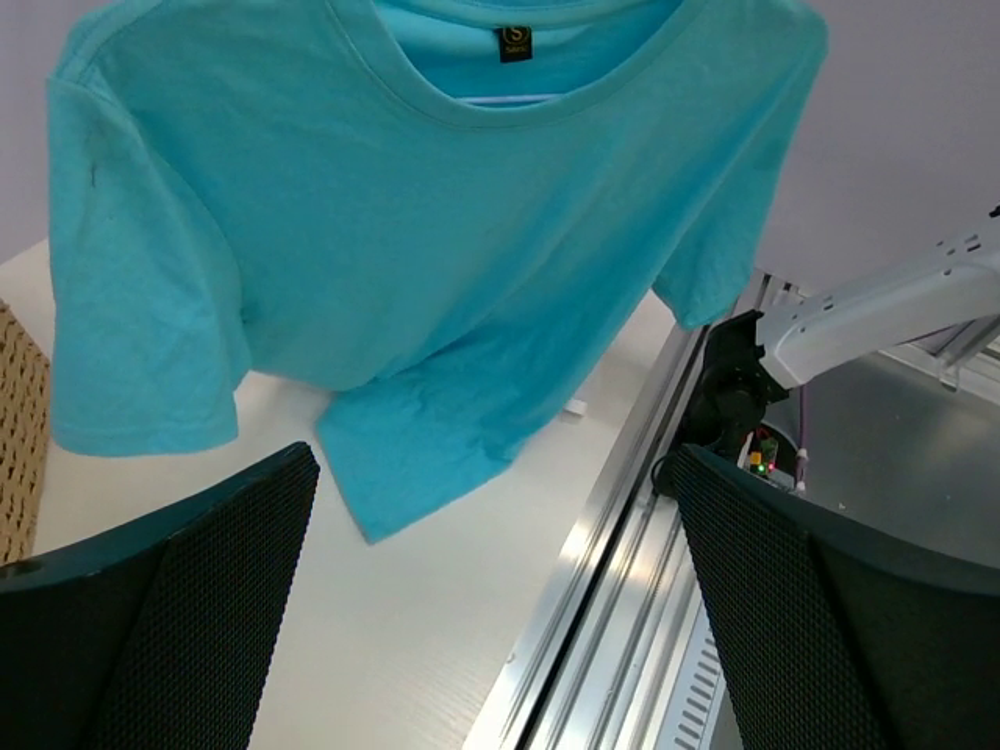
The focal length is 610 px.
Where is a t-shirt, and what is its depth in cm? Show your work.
Location: (408, 235)
Opposite edges: (52, 271), (750, 271)
Apparent size = 750 - 52 = 698 px
True size ≈ 46.8 cm
Depth = focal length × true size / apparent size = 610 × 46.8 / 698 = 40.9 cm
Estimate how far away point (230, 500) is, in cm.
10.4
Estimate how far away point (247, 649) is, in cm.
10.9
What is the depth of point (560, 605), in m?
0.538
